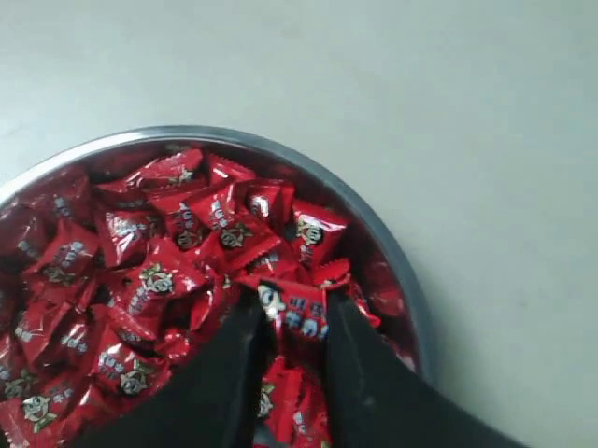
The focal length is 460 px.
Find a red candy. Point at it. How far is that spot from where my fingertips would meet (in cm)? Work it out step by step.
Where the fingertips would meet: pixel (295, 326), depth ≈ 12.0 cm
Red candy: pixel (320, 228), depth ≈ 22.4 cm
Ahead = object depth - fingertip depth = 22.4 - 12.0 = 10.4 cm
Right of the fingertips ≈ 1.2 cm
Down from the fingertips ≈ -2.0 cm
Distance = √(ahead² + right² + down²) = √(10.4² + 1.2² + (-2.0)²) = 10.7 cm
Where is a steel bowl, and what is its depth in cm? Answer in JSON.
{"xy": [383, 270], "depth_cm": 21.3}
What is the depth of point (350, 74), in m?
0.290
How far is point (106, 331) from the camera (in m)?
0.215
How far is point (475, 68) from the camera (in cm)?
29.1
